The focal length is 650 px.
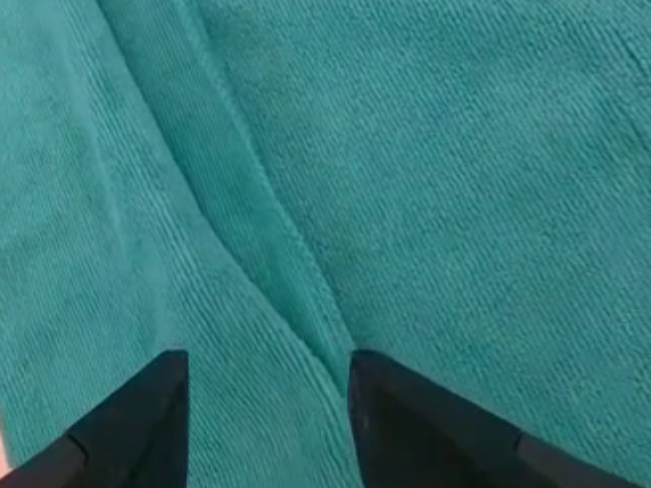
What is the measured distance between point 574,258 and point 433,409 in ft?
0.246

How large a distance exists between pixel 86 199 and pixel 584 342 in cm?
12.7

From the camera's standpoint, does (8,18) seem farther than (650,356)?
Yes

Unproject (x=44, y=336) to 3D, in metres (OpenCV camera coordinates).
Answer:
(-0.078, 0.026, 0.169)

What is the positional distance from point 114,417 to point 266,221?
0.302 ft

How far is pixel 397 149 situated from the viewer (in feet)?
0.522

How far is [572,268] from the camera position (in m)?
0.146

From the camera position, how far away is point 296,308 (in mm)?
154

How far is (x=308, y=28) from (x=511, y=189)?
0.213 ft

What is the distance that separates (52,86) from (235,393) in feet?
0.352

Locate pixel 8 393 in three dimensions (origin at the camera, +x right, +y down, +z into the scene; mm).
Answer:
(-89, 42, 168)

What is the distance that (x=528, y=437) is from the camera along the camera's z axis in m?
0.078

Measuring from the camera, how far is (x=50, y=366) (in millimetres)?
167

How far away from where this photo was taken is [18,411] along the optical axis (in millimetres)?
167

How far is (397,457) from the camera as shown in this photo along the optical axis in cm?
8.7

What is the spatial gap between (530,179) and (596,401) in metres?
0.048

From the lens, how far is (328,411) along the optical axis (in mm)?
145

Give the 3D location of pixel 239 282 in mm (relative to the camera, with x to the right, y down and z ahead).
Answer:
(-21, 9, 154)

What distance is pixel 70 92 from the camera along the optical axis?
180 mm
